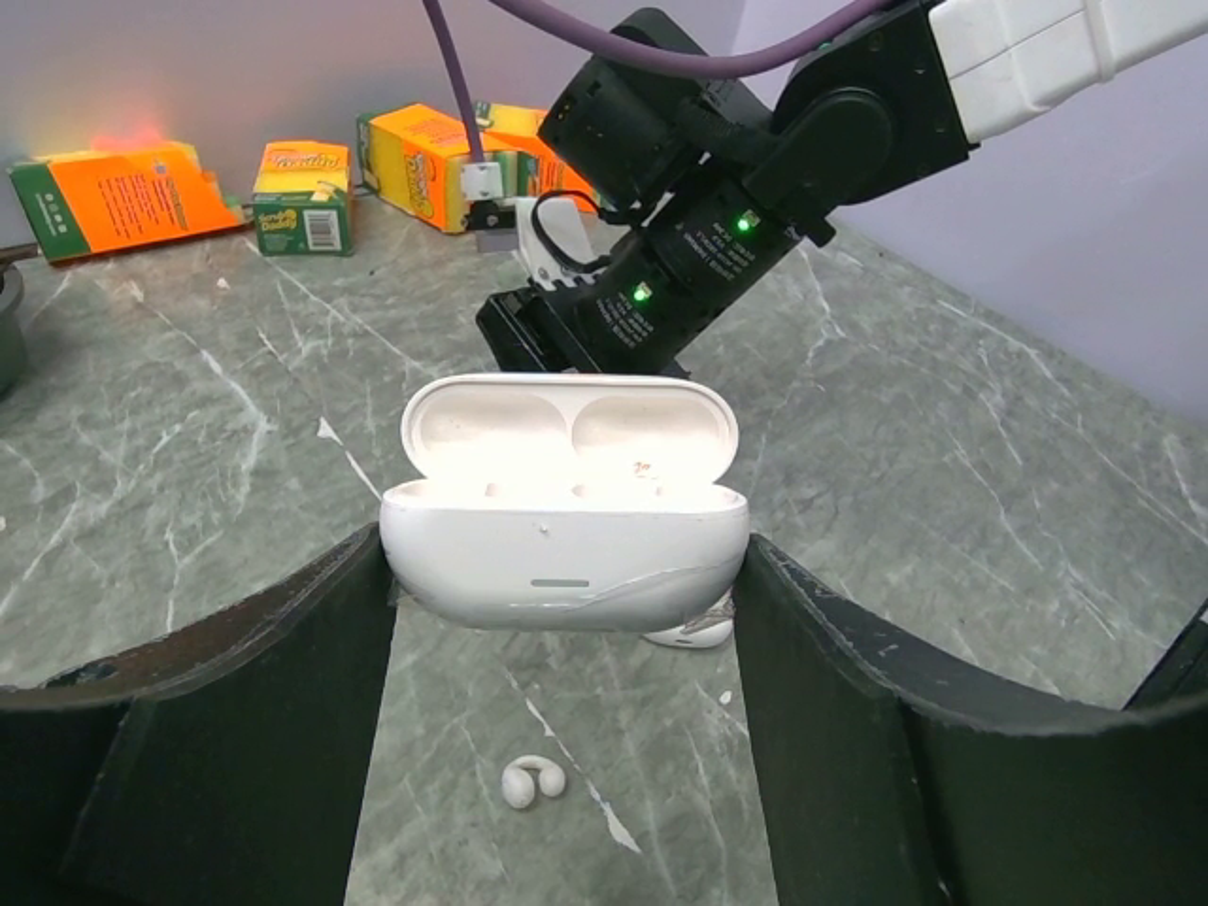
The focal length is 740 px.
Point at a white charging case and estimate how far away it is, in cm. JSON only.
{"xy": [569, 508], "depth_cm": 12.6}
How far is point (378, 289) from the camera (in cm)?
59.7
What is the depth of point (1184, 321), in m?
0.627
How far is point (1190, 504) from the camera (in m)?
0.540
